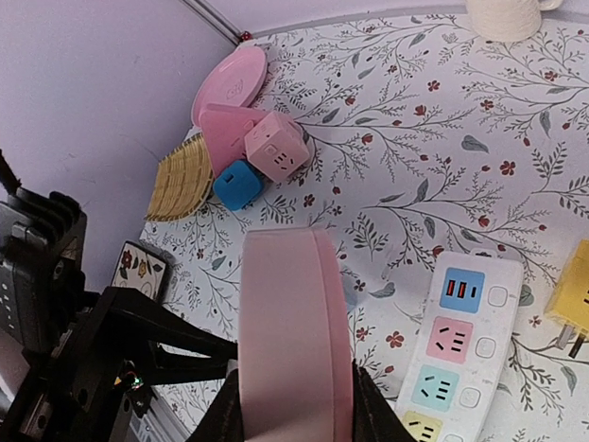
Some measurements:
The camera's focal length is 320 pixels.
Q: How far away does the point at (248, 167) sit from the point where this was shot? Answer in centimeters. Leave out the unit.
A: 43.8
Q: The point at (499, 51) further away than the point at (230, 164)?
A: No.
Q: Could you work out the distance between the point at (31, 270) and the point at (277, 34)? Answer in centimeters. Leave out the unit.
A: 65.9
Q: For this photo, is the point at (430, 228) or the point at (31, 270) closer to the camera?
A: point at (31, 270)
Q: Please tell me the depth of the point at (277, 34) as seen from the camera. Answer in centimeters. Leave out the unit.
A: 59.2
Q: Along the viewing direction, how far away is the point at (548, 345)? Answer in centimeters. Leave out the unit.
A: 19.8
